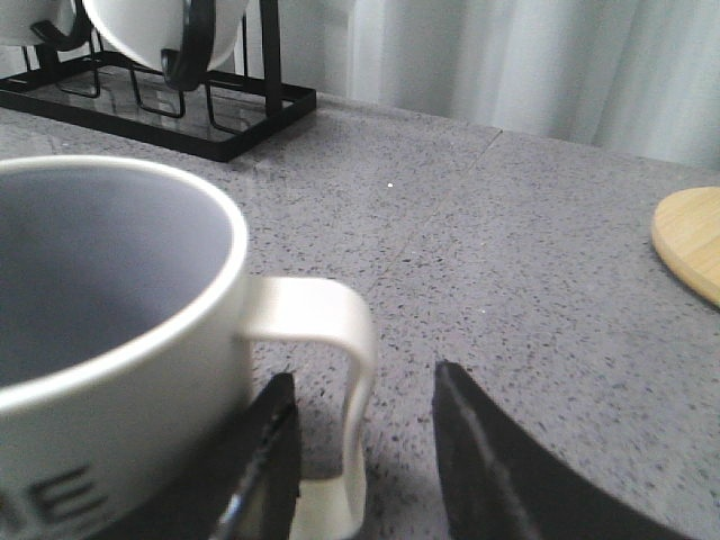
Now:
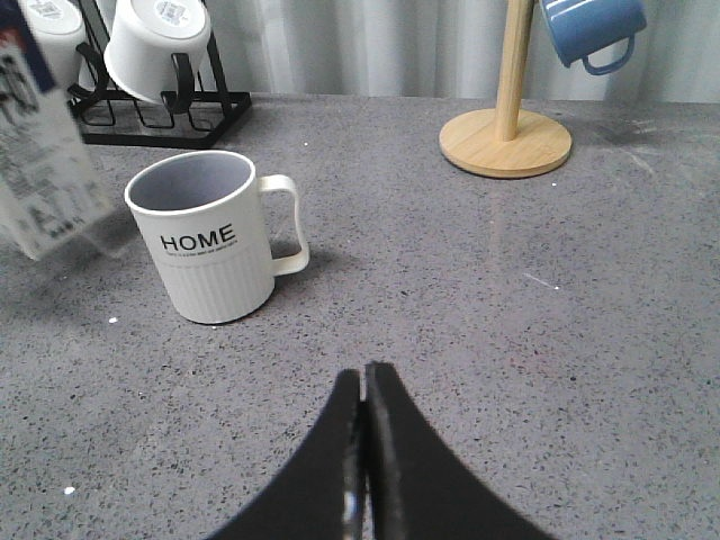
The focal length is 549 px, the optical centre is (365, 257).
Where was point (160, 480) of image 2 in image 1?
out of view
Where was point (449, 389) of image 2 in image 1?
out of view
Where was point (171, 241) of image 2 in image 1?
out of view
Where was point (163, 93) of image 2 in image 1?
[165, 53]
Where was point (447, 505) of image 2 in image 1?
on the gripper
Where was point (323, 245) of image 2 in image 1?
[398, 440]
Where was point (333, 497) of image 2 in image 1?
on the gripper
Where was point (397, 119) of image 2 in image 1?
[552, 174]
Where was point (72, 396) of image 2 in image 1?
out of view
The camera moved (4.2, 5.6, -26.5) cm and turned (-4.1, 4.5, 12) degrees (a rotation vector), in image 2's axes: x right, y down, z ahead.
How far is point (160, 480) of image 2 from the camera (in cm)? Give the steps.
Same point in image 1: out of view, so can't triangulate
Depth ≈ 29.4 cm
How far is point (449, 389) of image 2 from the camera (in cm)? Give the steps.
Same point in image 1: out of view, so can't triangulate
Depth ≈ 32.5 cm
